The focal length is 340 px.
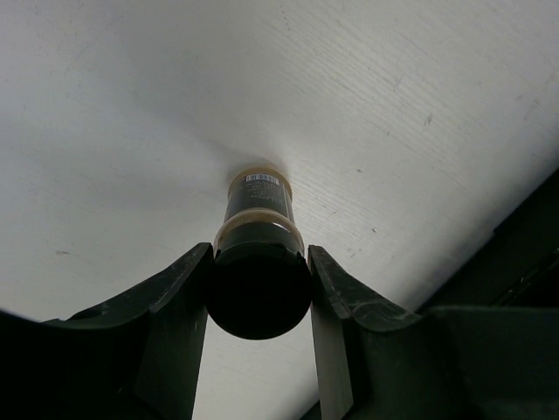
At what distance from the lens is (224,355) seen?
11.63 inches

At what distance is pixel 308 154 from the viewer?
221mm

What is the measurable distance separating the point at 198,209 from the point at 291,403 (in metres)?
0.217

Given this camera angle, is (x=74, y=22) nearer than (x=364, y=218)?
Yes

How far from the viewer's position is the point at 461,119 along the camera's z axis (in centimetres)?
21.4

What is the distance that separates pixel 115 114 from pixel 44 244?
4.45 inches

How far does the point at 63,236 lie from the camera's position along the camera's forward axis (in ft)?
0.788

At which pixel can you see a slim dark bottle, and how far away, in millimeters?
(258, 263), 122 millimeters

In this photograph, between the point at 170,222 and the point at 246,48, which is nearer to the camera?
the point at 246,48

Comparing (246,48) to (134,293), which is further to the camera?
(246,48)

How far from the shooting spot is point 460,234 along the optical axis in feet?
0.821

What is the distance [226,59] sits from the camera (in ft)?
0.638

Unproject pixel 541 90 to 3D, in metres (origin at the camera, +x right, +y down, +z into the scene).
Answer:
(0.165, -0.075, 0.208)

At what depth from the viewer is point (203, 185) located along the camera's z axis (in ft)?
0.746

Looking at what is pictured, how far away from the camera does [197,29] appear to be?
18.7 centimetres

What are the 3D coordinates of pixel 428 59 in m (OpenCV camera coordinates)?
(0.091, -0.090, 0.198)

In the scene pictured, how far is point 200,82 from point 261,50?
40mm

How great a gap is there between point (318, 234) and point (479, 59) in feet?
0.478
